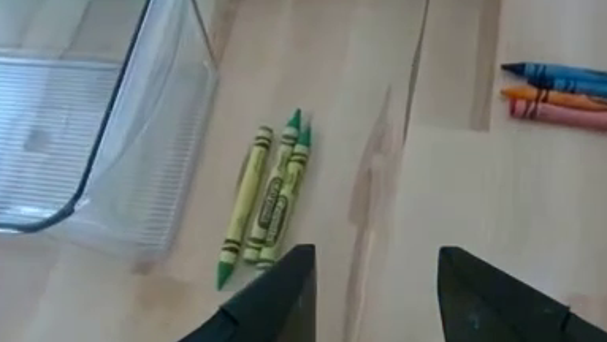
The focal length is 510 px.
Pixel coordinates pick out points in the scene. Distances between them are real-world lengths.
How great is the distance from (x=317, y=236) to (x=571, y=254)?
126 millimetres

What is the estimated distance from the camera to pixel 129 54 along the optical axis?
20.4 cm

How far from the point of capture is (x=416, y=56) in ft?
0.993

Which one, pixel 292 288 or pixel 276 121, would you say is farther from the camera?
pixel 276 121

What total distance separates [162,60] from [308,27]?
133 millimetres

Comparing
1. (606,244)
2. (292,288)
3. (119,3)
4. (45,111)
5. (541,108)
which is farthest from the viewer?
(119,3)

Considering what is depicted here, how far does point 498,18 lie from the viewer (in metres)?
0.304

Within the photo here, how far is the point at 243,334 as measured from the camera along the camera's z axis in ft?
0.220

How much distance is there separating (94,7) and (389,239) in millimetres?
259

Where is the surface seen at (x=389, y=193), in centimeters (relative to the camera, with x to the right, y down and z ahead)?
(4.6, 1.2, 27.1)

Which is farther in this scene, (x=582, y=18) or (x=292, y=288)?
(x=582, y=18)

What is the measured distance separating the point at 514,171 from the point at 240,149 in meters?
0.151

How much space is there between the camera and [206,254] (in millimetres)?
274

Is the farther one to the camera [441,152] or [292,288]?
[441,152]

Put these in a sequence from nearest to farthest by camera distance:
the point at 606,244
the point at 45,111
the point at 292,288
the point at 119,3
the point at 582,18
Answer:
the point at 292,288 → the point at 606,244 → the point at 582,18 → the point at 45,111 → the point at 119,3

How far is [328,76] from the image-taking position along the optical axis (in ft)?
1.006

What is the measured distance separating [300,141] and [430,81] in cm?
8.3

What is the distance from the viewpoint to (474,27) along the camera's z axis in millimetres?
304

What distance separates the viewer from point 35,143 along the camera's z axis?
323 millimetres

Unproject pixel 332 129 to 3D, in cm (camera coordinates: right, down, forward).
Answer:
(1.7, -2.4, 29.2)

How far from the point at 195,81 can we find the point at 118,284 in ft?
0.418

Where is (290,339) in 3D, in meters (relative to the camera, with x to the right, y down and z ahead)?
(-0.002, 0.024, 0.071)

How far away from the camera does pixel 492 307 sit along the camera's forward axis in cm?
7.6
